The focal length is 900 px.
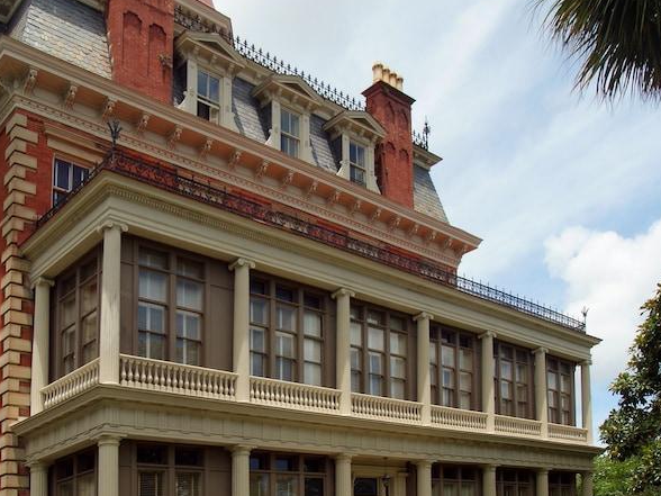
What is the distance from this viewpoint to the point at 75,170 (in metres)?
23.9

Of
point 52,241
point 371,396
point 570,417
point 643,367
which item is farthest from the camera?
point 570,417

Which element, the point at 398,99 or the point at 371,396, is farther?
the point at 398,99

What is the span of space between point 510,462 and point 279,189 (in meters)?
12.0

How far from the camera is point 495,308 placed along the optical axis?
102 ft

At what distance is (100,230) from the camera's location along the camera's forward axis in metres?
19.4

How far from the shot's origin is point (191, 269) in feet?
70.2

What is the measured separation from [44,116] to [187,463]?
9.88m

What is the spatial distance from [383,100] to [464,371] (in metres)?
11.6

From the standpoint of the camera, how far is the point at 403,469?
2706 cm

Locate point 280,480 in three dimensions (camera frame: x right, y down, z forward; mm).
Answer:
(-1250, 5854, 22350)

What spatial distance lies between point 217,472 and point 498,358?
14.4m

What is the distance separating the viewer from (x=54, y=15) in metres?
25.0

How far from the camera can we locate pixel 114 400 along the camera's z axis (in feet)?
59.5

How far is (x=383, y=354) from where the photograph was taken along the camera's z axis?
26700mm

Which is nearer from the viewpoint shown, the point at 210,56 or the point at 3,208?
the point at 3,208

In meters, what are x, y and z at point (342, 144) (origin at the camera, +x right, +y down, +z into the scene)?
(0.40, -3.71, 32.87)

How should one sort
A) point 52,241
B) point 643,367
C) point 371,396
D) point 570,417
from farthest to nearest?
point 570,417, point 371,396, point 52,241, point 643,367

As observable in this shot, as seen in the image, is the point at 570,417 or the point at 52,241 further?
the point at 570,417

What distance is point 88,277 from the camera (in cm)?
2064

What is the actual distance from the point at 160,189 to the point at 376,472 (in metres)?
11.5

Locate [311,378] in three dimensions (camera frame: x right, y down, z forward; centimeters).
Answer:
(-50, 350, 2403)

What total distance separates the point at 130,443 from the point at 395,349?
10451 millimetres
